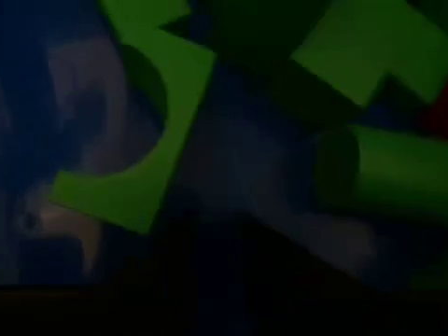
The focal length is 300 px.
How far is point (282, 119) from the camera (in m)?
0.12
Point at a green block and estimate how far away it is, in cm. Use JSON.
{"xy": [119, 197], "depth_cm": 7.7}
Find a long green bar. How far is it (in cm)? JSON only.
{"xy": [399, 175], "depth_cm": 8.8}
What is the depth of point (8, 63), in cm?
11.0
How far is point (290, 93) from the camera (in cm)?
10.8
